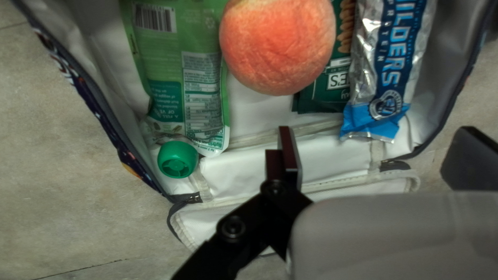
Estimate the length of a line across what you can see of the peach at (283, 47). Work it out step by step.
Real span ≈ 6.4 cm
Edges: (221, 47), (332, 47)
Span in pixels = 332 - 221 = 111 px
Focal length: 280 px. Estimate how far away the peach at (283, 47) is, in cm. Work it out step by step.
Distance from the camera = focal length · real span / span in pixels = 280 · 6.4 / 111 = 16.1 cm
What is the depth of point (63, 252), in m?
0.392
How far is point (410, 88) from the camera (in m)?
0.207
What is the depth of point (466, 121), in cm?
30.6
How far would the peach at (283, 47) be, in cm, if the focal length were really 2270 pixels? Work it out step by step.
Distance from the camera = focal length · real span / span in pixels = 2270 · 6.4 / 111 = 130.9 cm
